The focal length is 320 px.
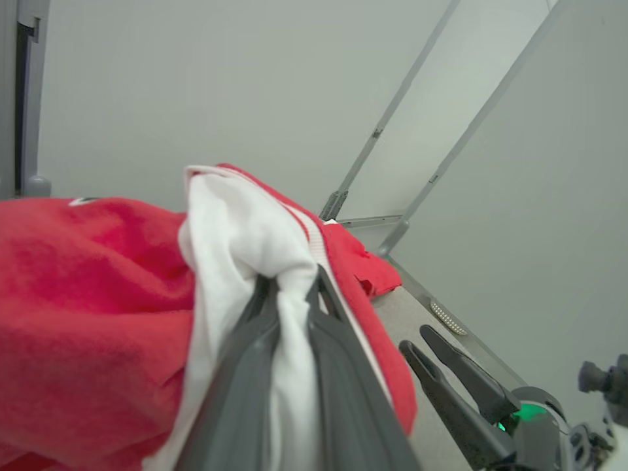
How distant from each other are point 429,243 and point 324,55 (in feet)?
2.529

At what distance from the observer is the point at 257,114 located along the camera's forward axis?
2.580 feet

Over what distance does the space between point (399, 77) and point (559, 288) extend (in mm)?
808

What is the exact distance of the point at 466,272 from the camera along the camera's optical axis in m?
1.148

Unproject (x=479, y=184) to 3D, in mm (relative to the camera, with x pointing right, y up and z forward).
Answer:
(556, 172, 1097)

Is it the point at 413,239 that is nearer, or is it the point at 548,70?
the point at 548,70

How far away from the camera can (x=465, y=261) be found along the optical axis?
3.759 feet

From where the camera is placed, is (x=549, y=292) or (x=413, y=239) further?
(x=413, y=239)

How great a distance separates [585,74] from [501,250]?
21.02 inches

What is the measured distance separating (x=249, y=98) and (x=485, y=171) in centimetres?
79.8

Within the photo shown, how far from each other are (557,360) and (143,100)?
128.1 cm

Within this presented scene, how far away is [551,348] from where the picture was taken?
3.156ft

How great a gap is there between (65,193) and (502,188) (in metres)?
1.181

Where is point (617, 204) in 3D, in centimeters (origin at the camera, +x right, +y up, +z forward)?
(79.9, 8.2, 84.3)

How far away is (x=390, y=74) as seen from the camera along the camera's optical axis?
1.013 meters

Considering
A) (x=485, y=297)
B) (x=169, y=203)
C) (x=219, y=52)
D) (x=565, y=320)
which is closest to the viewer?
(x=219, y=52)

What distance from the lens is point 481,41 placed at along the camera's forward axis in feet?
3.652

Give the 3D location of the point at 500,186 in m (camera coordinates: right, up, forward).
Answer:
(0.600, 0.156, 1.050)

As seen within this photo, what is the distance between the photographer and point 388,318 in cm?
48.4

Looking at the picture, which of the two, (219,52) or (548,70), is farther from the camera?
(548,70)

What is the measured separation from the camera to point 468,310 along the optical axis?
45.14 inches

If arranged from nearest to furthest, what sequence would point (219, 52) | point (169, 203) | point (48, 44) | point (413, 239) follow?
point (48, 44) → point (219, 52) → point (169, 203) → point (413, 239)

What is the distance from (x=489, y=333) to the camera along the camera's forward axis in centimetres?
109.2
